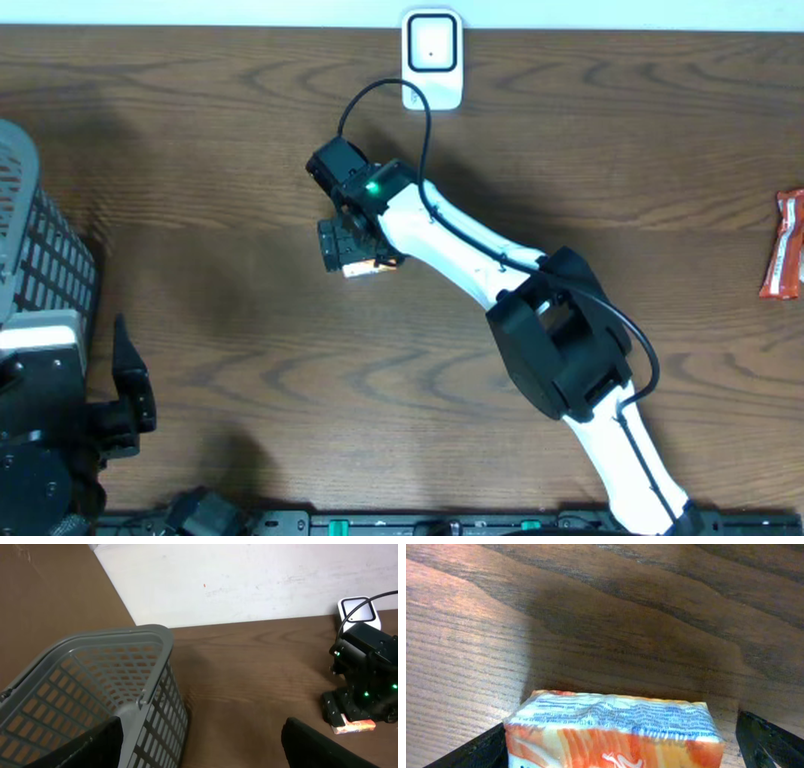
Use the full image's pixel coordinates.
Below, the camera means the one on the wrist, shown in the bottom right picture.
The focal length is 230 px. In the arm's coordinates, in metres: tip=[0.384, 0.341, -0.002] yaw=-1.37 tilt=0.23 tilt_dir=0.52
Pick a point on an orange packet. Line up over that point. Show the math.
Orange packet: at (610, 714)
Where the gripper would land: (621, 736)
Gap right in the picture ≈ -0.003 m
Gap up in the picture ≈ 0.017 m
Picture right, in the arm's axes = (cos(yaw), sin(yaw)) = (cos(-1.37), sin(-1.37)) = (0.199, -0.980)
Picture up, in the arm's axes = (-sin(yaw), cos(yaw)) = (0.980, 0.199)
Move = gap right × picture right + gap up × picture up = -0.003 × (0.199, -0.980) + 0.017 × (0.980, 0.199) = (0.016, 0.006) m
Goal = tip + move = (0.384, 0.341) + (0.016, 0.006) = (0.400, 0.347) m
Distance to move = √(0.016² + 0.006²) = 0.017 m
Lined up before the move (within 0.02 m)? 0.017 < 0.02, so yes
